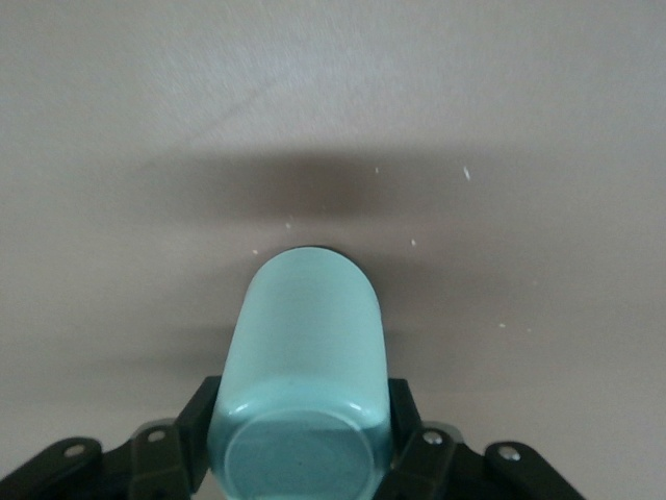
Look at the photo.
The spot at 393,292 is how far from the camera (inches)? 7.7 inches
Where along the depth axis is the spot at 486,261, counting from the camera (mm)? 192 millimeters
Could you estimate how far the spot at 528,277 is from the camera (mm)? 195 millimeters
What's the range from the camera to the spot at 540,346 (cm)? 20.7 centimeters
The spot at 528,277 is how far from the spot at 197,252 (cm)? 15.9 centimeters
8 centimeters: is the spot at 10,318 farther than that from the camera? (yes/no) yes
